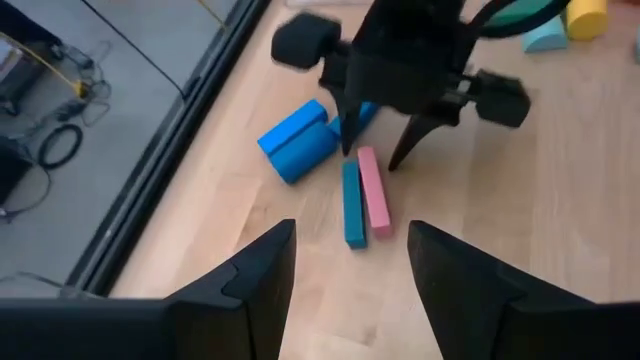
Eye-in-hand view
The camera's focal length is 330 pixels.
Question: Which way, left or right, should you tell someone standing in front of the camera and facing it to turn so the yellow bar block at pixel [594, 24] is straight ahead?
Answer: left

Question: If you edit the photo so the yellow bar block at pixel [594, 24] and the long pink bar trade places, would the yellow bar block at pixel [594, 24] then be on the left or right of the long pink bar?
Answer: left

